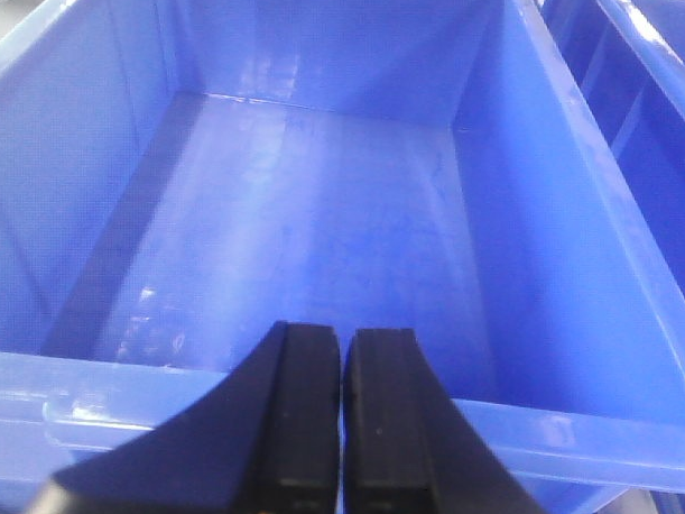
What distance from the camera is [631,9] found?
1.598ft

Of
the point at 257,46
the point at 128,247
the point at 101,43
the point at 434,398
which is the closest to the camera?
the point at 434,398

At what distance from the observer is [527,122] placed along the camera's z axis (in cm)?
40.5

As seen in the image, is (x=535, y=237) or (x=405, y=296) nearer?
(x=535, y=237)

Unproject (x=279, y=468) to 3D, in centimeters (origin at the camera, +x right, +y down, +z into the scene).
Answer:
(-0.8, 2.8, 7.5)

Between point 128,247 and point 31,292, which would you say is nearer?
point 31,292

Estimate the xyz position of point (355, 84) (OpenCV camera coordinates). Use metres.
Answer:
(0.015, -0.185, 0.587)

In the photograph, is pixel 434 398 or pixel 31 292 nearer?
pixel 434 398

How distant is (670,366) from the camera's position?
22.3 centimetres

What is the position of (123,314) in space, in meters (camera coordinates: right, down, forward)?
(-0.155, 0.041, 0.394)

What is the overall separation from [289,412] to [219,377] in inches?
4.27

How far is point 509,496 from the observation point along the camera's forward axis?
0.227 ft

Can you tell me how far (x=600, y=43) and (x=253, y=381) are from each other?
0.542 m

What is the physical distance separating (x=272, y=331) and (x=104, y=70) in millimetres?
376

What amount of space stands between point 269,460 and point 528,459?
0.454 ft

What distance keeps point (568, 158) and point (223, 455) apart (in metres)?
0.313

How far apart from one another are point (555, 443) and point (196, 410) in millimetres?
145

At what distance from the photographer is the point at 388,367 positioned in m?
0.098

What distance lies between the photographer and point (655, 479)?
0.628ft

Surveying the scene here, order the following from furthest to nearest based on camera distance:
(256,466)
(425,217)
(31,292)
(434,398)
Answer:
(425,217) > (31,292) > (434,398) > (256,466)

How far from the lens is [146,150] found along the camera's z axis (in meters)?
0.520

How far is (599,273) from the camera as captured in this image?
28.4 cm

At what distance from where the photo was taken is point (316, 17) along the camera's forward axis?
1.766 ft
